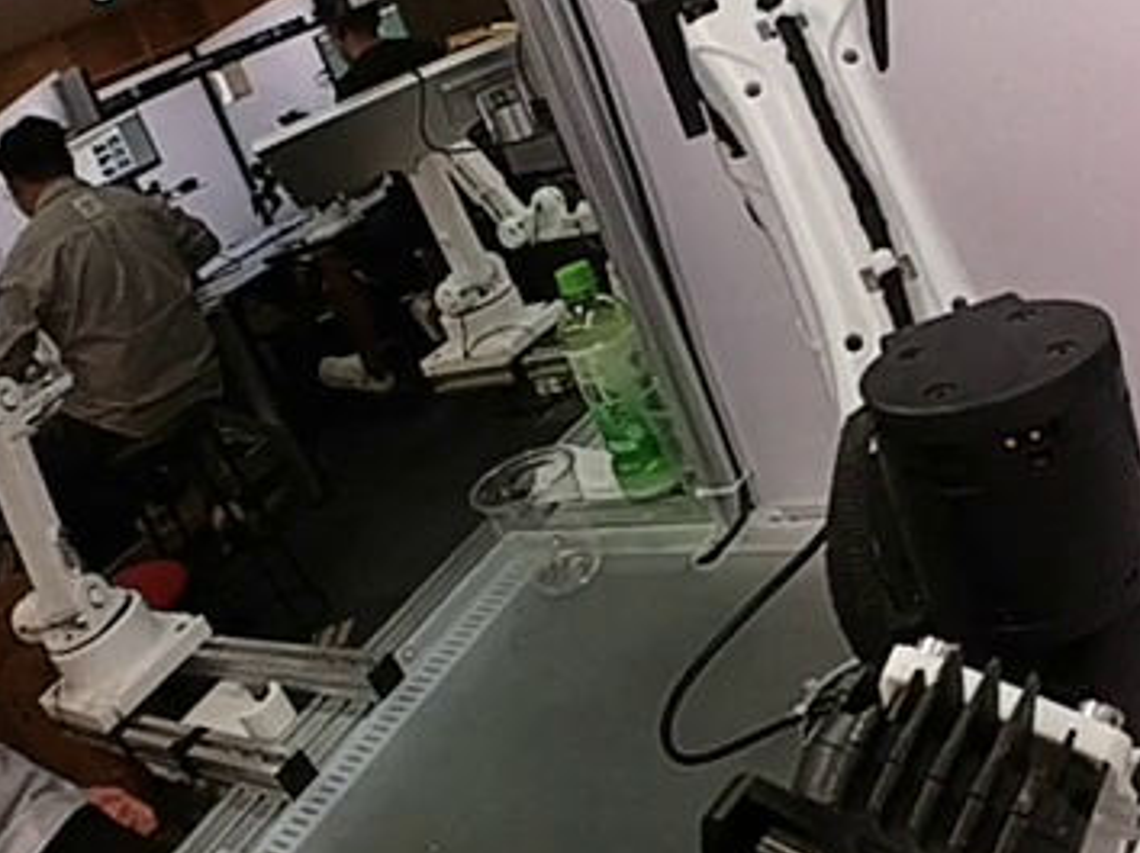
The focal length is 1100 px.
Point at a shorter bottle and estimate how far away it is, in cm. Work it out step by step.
Location: (603, 352)
Opposite edges: (574, 266), (658, 496)
Span in pixels = √((658 - 574)² + (496 - 266)²) = 245 px
True span ≈ 20.7 cm
Depth = focal length · true span / span in pixels = 1100 · 20.7 / 245 = 92.9 cm
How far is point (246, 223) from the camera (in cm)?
350.7
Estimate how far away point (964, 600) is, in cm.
22.3
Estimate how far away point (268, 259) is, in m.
3.356
